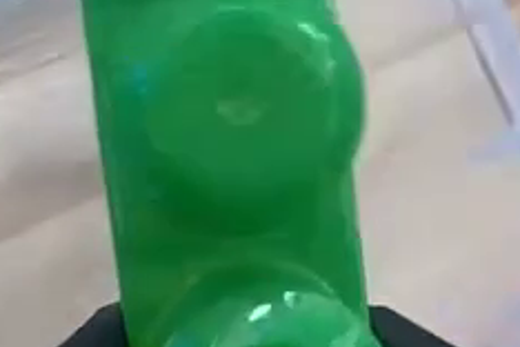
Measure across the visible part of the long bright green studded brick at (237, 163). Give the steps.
True size ≈ 3.1 cm
Endpoints: (106, 181), (357, 147)
Size in pixels = √((357 − 106)² + (181 − 147)²) = 253 px
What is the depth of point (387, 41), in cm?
31.7
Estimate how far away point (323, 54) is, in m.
0.080
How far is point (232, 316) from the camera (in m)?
0.080
